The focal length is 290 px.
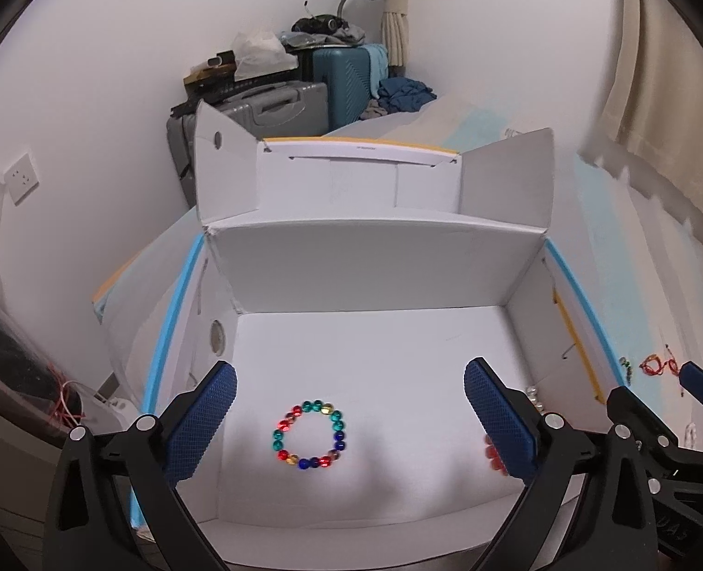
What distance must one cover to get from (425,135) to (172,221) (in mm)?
851

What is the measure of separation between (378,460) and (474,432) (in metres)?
0.10

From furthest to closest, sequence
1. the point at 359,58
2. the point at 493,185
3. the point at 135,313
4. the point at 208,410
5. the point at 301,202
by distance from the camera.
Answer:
the point at 359,58, the point at 301,202, the point at 493,185, the point at 135,313, the point at 208,410

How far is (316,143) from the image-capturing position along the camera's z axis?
41.4 cm

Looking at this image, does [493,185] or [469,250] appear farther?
[493,185]

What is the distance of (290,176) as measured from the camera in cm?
42.7

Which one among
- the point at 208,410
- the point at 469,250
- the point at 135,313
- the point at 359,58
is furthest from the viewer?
the point at 359,58

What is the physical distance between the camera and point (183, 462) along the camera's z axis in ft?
0.20

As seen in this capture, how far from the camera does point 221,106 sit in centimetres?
54.8

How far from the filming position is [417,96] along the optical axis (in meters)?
0.92

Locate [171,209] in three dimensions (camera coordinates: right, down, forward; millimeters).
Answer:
(-574, -246, 755)

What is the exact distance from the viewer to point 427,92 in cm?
94.6

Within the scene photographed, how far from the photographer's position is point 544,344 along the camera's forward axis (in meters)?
0.25

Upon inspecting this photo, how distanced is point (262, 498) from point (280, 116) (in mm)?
798

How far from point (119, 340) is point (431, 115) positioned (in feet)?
3.63

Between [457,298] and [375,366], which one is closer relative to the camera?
[375,366]

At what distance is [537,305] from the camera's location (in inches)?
10.51

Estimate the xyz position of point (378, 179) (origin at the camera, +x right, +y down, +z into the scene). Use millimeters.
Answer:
(45, -173, 444)

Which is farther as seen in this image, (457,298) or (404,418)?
(457,298)

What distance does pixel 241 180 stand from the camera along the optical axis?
333mm

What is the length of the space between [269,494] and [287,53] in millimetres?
958

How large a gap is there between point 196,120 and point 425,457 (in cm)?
36.4

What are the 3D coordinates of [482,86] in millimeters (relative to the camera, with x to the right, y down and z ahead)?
(548, -833, 880)
